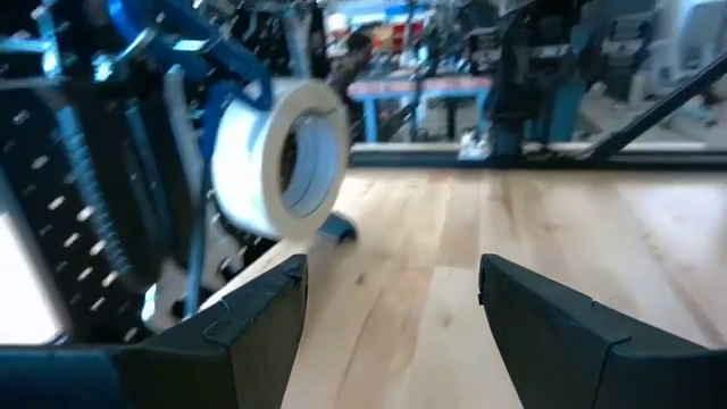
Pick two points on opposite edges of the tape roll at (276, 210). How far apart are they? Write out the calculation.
Real size ≈ 10.7 cm
Edges: (263, 236), (296, 80)
Apparent size = √((296 − 263)² + (236 − 80)²) = 159 px
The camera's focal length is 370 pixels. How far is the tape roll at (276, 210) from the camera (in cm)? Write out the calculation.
Depth = focal length × real size ÷ apparent size = 370 × 10.7 ÷ 159 = 24.9 cm
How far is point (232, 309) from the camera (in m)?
0.069
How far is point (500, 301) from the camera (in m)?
0.093
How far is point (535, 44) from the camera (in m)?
0.419
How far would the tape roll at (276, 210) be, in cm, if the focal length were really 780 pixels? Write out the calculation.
Depth = focal length × real size ÷ apparent size = 780 × 10.7 ÷ 159 = 52.5 cm
